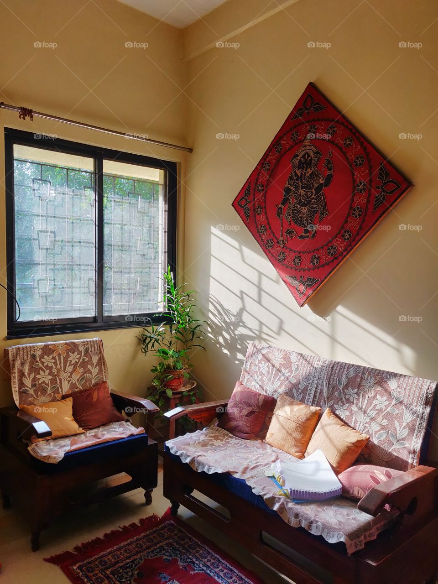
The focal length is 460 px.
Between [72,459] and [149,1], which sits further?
[149,1]

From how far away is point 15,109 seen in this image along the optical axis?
3.02 m

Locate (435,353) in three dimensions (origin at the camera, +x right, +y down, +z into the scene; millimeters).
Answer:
(1151, 328, 2441)

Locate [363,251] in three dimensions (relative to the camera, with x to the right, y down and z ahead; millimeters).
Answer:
(871, -246, 2775)

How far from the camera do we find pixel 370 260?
9.00 ft

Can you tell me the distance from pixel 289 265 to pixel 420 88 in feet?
4.23

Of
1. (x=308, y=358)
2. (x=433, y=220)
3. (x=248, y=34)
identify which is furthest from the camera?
(x=248, y=34)

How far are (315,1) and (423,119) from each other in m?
1.16

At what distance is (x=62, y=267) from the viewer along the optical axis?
135 inches

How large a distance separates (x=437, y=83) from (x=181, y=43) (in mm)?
2392

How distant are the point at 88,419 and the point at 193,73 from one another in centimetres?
296

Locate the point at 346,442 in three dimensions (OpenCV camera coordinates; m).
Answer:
(0.66, 0.78, 2.38)

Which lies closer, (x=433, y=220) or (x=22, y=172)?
(x=433, y=220)

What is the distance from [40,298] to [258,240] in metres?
1.64

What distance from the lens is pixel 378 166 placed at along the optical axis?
2664 mm

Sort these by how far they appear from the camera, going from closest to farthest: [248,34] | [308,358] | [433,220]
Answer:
1. [433,220]
2. [308,358]
3. [248,34]

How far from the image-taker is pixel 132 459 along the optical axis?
2902 mm

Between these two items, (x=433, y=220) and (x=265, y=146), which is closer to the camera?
(x=433, y=220)

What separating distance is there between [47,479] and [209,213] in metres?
2.32

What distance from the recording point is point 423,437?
7.45ft

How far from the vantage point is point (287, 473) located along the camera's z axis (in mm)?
2279

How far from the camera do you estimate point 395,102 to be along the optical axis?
259 cm

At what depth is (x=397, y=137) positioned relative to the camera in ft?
8.51
